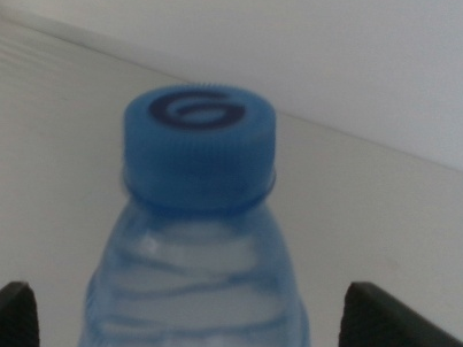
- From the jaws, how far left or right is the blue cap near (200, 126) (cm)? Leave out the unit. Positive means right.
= +2.2
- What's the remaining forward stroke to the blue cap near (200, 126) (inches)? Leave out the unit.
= 13.3
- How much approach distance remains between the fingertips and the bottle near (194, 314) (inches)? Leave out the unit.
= 5.4
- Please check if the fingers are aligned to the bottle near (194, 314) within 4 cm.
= No
